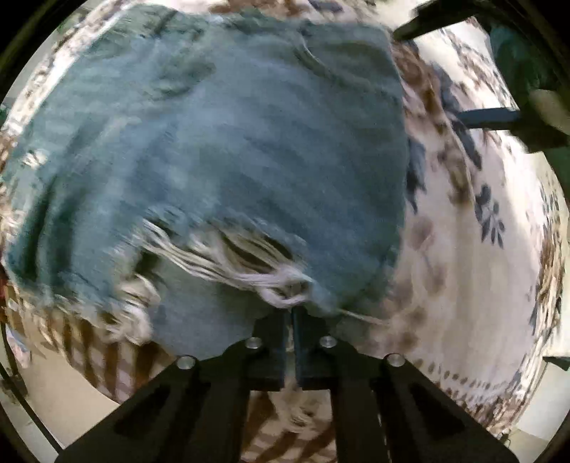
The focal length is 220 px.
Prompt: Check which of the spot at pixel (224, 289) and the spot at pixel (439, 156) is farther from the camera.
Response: the spot at pixel (439, 156)

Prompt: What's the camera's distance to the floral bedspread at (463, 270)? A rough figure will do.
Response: approx. 6 in

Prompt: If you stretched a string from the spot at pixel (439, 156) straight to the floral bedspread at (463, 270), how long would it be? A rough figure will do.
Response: approx. 4 in

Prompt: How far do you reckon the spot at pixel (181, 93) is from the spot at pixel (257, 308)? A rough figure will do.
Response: approx. 7 in

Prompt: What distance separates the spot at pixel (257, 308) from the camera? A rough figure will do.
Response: approx. 5 in

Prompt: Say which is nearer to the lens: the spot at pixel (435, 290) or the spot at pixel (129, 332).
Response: the spot at pixel (129, 332)

